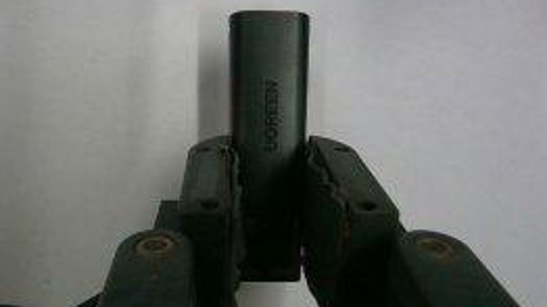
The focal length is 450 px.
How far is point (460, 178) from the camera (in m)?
0.126
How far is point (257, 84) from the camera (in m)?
0.087
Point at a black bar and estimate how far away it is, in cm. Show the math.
Pixel: (270, 32)
Edges: (269, 11), (269, 278)
Apparent span = 278 - 11 = 267 px
True span: about 5.3 cm
Depth = focal length * true span / apparent span = 450 * 5.3 / 267 = 8.9 cm
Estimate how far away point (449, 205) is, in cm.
12.6
